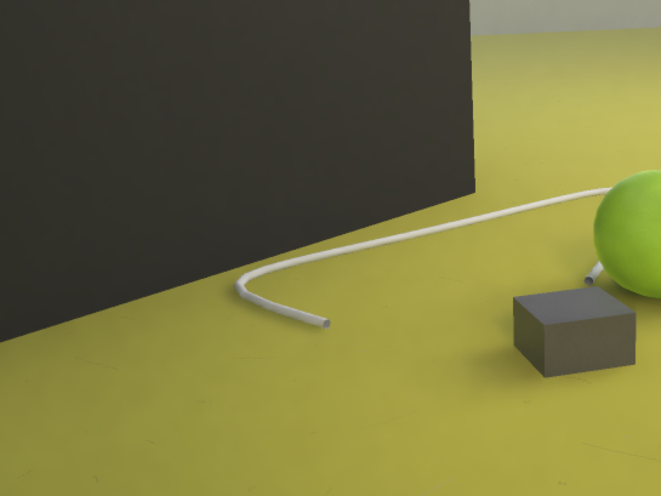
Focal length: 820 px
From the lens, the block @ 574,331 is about 30.2 cm away.
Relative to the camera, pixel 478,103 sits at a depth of 117.1 cm.
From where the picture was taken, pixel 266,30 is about 46.2 cm away.
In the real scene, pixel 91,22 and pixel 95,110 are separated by 4.1 cm, point to point.
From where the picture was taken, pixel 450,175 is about 59.2 cm away.
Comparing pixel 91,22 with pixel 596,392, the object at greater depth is pixel 91,22.
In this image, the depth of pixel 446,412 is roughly 28.6 cm.
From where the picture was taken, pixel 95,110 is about 40.2 cm away.
